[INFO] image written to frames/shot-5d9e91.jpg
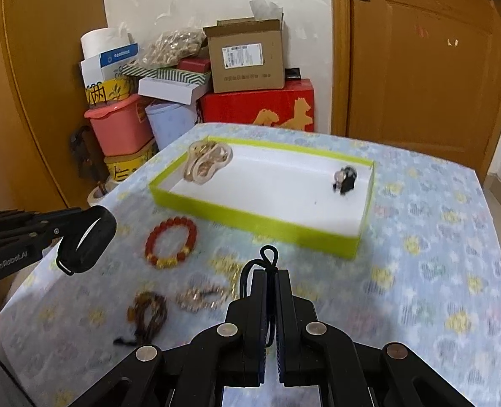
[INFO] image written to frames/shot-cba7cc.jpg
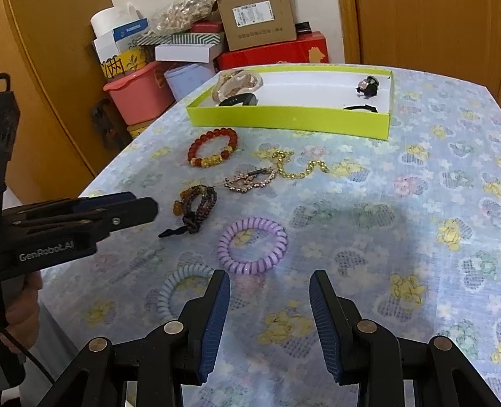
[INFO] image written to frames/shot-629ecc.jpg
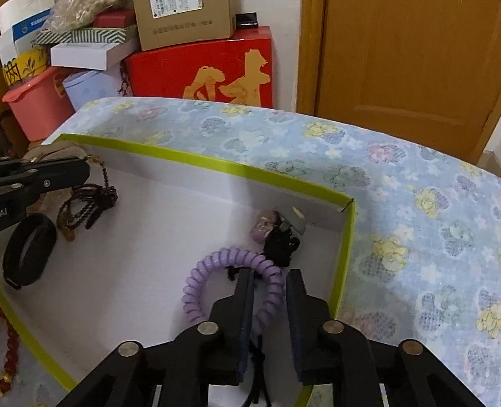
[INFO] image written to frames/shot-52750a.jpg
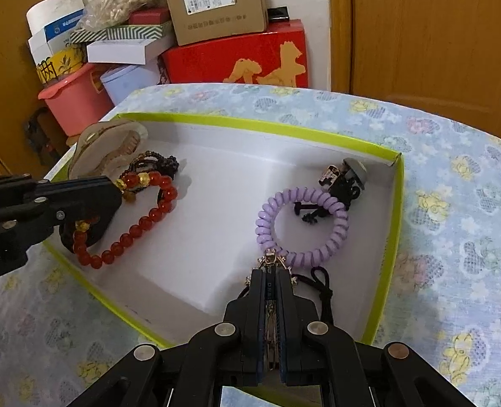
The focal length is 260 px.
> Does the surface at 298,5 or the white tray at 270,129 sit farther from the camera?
The farther one is the surface at 298,5.
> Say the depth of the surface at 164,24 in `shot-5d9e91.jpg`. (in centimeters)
Around 83.8cm.
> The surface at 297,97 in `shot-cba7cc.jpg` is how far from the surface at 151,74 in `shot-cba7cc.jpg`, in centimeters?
71.9cm or so.
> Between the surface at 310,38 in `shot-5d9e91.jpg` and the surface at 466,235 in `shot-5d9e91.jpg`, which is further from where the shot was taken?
It's the surface at 310,38 in `shot-5d9e91.jpg`.
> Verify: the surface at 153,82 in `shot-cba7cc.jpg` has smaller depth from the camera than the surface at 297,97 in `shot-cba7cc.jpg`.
no
